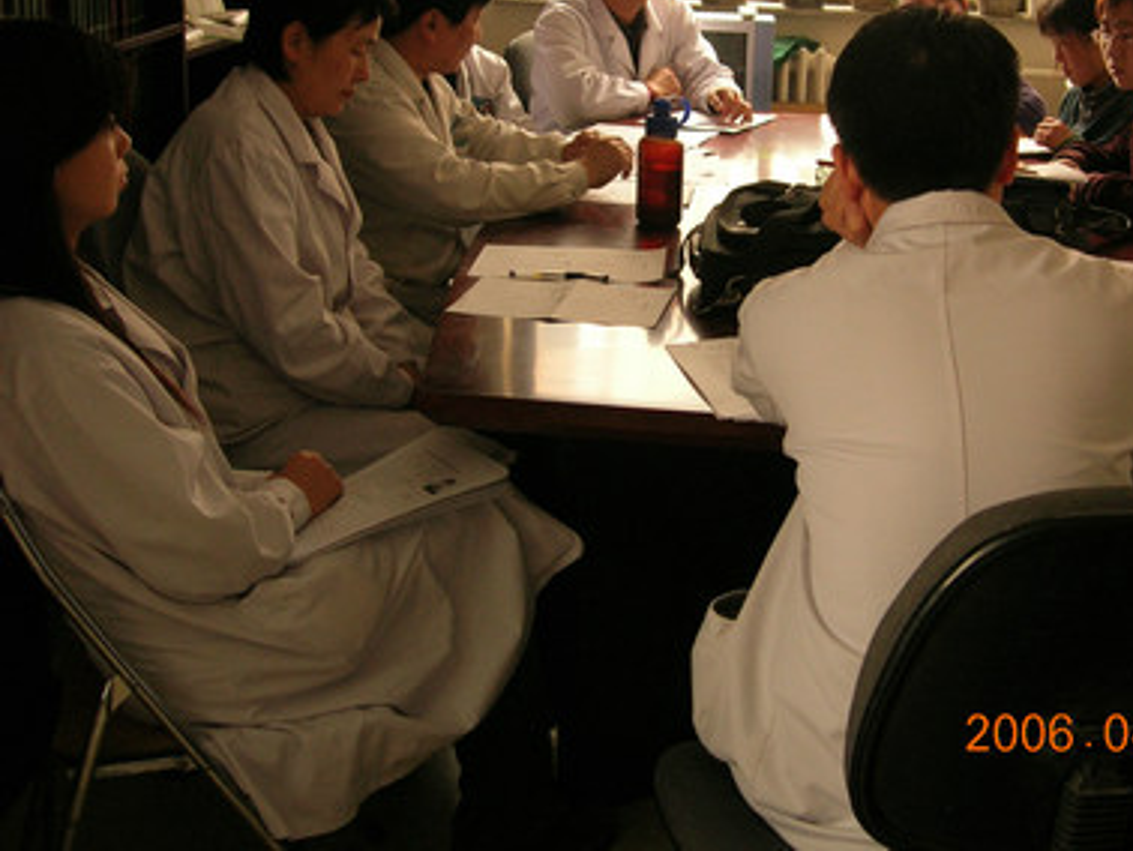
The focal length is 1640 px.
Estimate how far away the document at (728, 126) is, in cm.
394.5
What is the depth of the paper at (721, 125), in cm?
394.5
